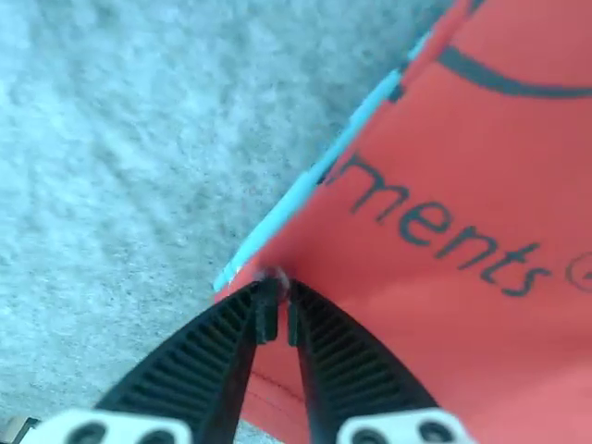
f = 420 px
Operator: Kindly provide the distance between the spot at (555, 242) and the spot at (42, 195).
[A] 775 millimetres
[B] 360 millimetres
[C] 167 millimetres
Robot: C
Operator: Which of the spot at (42, 195) and the spot at (248, 83) is the camera farther from?
[A] the spot at (248, 83)
[B] the spot at (42, 195)
Robot: B
Operator: So how far away from us is the spot at (555, 242) in this picture?
[A] 165 millimetres
[B] 242 millimetres
[C] 354 millimetres
[D] 113 millimetres
Robot: D
